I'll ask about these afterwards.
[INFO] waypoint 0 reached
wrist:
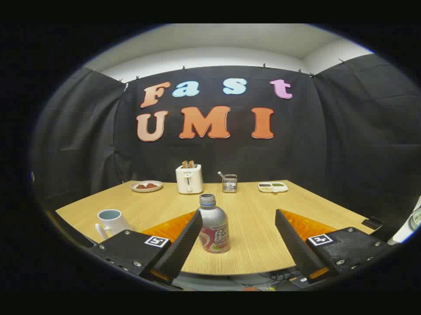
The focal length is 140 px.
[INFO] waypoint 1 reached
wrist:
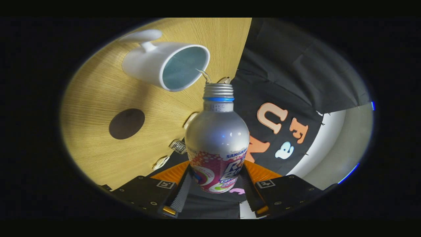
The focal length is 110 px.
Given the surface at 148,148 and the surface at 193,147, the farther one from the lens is the surface at 148,148.
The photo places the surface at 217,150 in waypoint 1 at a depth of nine centimetres.
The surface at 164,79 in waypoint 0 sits one hundred three centimetres from the camera.
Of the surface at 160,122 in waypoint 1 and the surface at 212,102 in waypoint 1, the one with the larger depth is the surface at 160,122 in waypoint 1.
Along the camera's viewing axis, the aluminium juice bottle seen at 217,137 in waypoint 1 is nine centimetres out.
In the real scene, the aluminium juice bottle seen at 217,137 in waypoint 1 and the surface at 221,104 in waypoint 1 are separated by three centimetres, point to point.
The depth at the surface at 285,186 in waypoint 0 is sixty-five centimetres.
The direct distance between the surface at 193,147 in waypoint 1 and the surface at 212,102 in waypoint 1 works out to five centimetres.
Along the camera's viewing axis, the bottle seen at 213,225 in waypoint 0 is twenty-three centimetres out.
